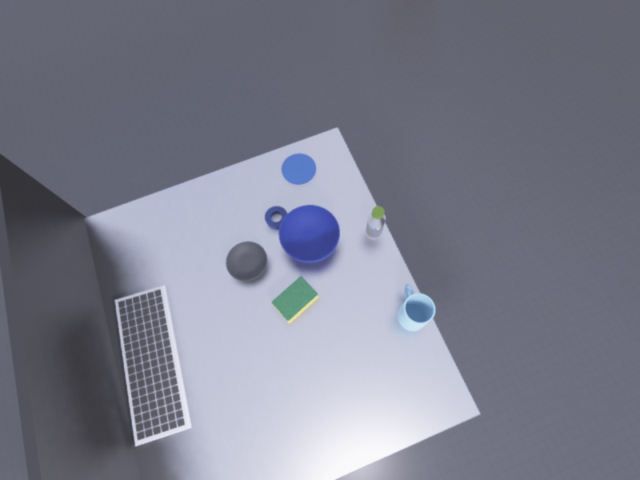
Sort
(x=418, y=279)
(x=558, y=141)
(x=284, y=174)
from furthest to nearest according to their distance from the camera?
(x=558, y=141) → (x=418, y=279) → (x=284, y=174)

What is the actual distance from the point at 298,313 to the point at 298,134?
1.45 metres

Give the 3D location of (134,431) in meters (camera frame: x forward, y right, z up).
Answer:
(0.989, -0.432, -0.445)

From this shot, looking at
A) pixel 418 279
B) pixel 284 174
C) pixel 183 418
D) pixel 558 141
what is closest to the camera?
pixel 183 418

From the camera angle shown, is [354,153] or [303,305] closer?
[303,305]

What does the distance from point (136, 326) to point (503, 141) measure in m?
1.99

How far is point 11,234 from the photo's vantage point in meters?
0.84

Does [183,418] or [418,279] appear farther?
[418,279]

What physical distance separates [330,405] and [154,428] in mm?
413

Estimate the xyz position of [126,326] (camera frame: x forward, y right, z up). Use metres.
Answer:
(1.073, -0.489, -0.219)

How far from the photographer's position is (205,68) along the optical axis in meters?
2.49

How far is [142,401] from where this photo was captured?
39.73 inches

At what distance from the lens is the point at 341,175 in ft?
4.01

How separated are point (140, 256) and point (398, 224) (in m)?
1.29

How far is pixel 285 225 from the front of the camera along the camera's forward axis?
1.13 m

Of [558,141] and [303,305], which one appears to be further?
[558,141]

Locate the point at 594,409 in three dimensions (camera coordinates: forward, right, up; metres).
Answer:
(1.777, 1.143, -0.706)

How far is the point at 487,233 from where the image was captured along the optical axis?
6.784 feet

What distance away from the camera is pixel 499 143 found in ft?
7.36

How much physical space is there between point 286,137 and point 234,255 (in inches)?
51.59

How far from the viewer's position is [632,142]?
87.36 inches

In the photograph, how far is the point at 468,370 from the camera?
6.061 ft

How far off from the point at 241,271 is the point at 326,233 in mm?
250
